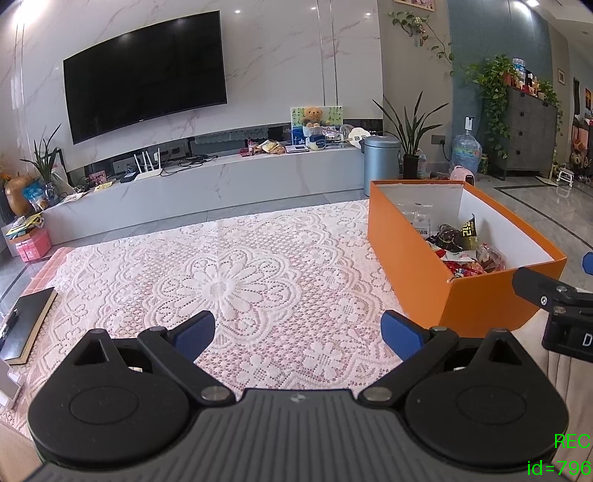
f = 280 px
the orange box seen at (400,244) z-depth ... 0.35 meters
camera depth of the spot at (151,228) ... 1.66 meters
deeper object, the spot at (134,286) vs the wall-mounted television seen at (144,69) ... the wall-mounted television seen at (144,69)
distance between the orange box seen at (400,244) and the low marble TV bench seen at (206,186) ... 1.61 meters
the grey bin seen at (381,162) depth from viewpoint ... 1.68 meters
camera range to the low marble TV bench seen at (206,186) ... 1.72 meters
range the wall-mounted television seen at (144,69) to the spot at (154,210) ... 0.99 meters
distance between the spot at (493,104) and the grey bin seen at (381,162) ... 1.58 meters
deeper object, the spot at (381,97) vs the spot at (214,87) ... the spot at (381,97)
